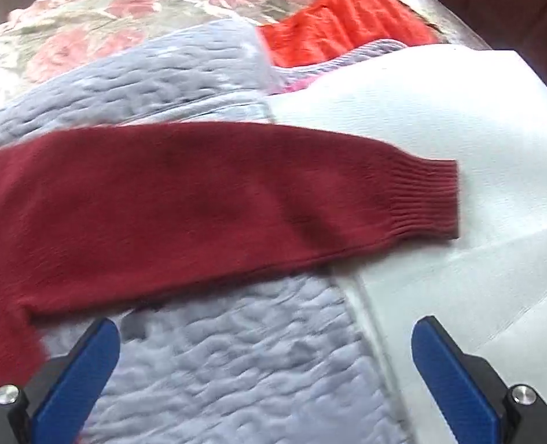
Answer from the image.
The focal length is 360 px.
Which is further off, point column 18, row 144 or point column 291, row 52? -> Point column 291, row 52.
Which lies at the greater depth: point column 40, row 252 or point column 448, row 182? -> Point column 448, row 182.
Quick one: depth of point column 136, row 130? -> Around 11.1 inches.
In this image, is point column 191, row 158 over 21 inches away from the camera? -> No.
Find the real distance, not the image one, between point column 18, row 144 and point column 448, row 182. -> Around 16.0 inches.
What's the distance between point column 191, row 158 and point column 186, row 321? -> Around 5.3 inches.
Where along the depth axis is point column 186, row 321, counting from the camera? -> Around 10.3 inches.
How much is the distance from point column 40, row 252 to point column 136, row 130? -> Around 5.3 inches.
